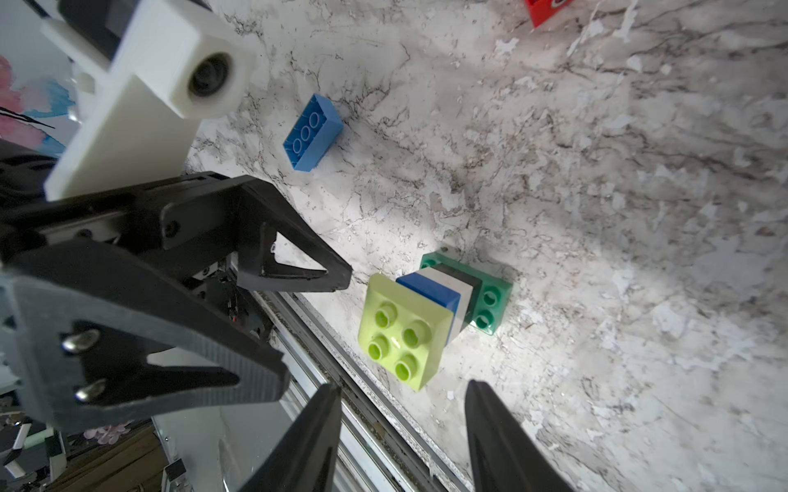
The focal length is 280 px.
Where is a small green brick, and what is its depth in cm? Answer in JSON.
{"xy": [406, 323], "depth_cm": 12.1}
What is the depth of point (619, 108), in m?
0.151
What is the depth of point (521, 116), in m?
0.179
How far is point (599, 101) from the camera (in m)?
0.156
